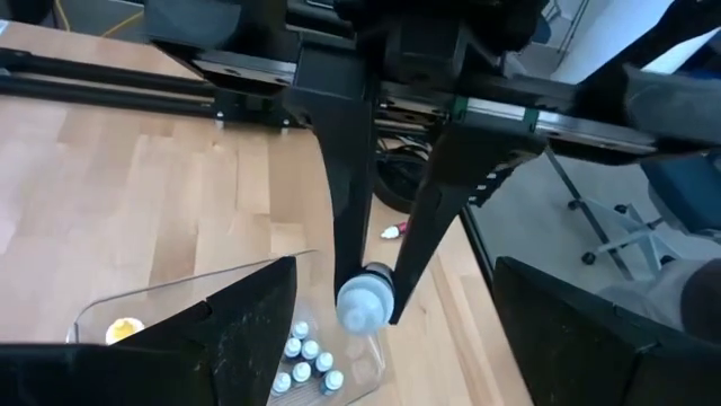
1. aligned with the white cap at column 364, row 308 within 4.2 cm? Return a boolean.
true
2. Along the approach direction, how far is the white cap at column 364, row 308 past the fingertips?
Around 5 mm forward.
